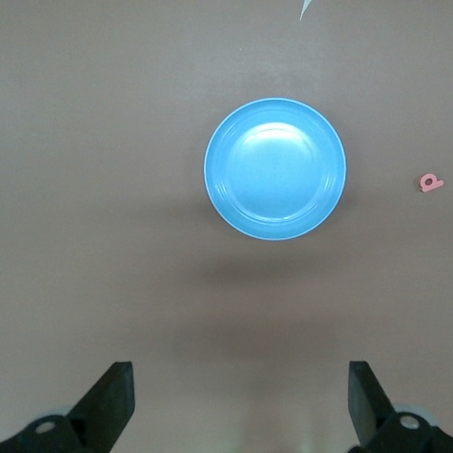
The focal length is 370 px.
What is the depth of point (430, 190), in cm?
54.1
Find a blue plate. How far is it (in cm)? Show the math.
Pixel: (276, 160)
Endpoints: (275, 98), (275, 240)
Span in the image = 240 - 98 = 142 px
True span: about 19.7 cm
Depth = focal length * true span / span in the image = 370 * 19.7 / 142 = 51.3 cm
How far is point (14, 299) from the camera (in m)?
0.57
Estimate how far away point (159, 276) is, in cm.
56.9
